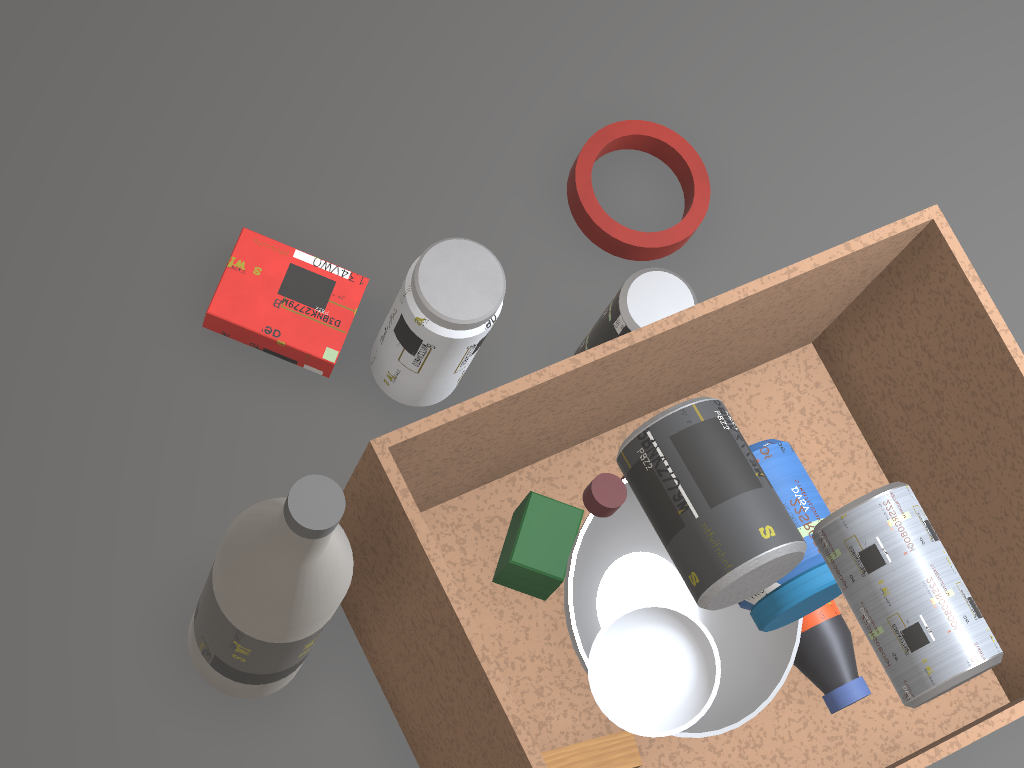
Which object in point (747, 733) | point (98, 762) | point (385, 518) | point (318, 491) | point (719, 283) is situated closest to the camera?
point (318, 491)

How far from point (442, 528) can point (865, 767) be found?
0.32m

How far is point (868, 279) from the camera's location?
1.48 metres

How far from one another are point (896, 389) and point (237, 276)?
449 mm

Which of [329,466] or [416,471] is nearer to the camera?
[416,471]

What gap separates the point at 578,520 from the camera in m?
1.45

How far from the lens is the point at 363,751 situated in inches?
55.97

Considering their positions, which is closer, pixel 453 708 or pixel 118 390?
pixel 453 708

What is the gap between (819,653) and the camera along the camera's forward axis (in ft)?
4.82

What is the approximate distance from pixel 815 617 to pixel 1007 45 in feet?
1.70

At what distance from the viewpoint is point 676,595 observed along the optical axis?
1.49 meters

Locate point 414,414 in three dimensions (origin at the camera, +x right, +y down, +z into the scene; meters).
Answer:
(-0.066, 0.021, 1.508)

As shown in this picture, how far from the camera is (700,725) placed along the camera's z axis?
1427 millimetres

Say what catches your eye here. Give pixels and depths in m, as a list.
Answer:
- can (906, 594): 1.306 m
- bottle (272, 590): 1.224 m

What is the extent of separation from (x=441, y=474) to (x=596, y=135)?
0.32 m

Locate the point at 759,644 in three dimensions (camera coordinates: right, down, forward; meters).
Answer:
(0.163, 0.172, 1.474)

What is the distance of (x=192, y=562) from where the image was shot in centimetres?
143.8

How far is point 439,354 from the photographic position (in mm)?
1414
